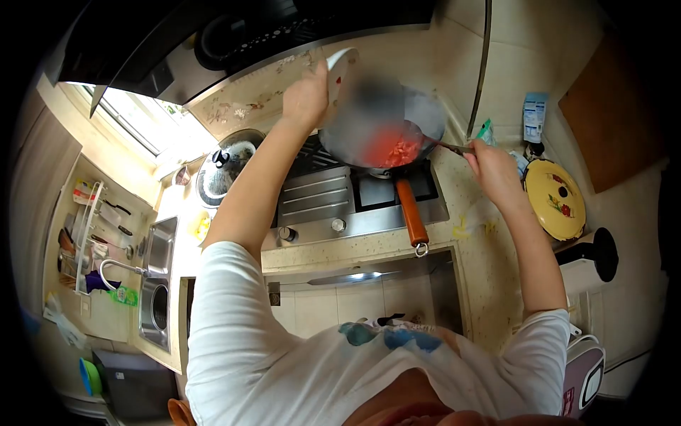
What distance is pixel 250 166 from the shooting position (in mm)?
273

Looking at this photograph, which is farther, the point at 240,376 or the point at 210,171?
the point at 210,171

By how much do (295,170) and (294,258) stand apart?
320 mm

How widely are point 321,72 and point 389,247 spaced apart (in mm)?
455

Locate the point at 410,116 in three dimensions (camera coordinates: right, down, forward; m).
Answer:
(0.164, -0.256, 0.477)

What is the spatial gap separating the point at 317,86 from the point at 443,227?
0.472 m

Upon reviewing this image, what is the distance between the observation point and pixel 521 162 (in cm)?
53.3

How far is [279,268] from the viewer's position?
62.7 centimetres

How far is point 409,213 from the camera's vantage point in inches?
14.65

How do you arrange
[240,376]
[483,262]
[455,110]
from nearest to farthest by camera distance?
[240,376]
[483,262]
[455,110]

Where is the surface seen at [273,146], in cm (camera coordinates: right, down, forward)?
(-9.9, -10.4, 28.3)

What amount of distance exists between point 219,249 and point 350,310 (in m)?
1.223

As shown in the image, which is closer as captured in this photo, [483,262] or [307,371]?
[307,371]

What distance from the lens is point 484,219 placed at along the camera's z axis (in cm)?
51.8

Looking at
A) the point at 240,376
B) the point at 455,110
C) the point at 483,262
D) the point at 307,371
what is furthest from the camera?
the point at 455,110

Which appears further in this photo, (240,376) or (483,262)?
(483,262)

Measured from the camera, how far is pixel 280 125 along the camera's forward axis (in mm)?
296

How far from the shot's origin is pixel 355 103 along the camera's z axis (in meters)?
0.645

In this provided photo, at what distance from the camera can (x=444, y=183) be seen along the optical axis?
60.5 centimetres

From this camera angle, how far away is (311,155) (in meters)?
0.760

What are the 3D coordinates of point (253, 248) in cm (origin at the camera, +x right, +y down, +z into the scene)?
(-11.7, 3.8, 26.7)

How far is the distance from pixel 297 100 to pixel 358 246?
413 millimetres

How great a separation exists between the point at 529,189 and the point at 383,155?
40.8cm
